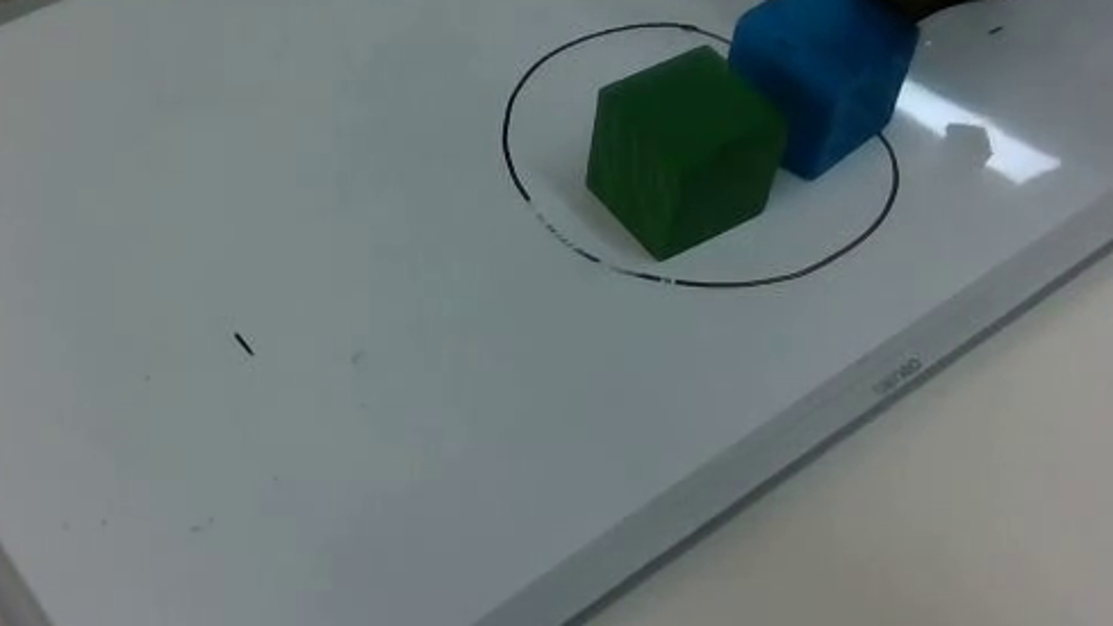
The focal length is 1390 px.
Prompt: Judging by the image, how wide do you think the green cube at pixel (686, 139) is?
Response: 74 mm

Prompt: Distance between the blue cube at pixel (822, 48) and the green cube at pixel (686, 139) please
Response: 71 mm

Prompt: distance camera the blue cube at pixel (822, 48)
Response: 513 mm

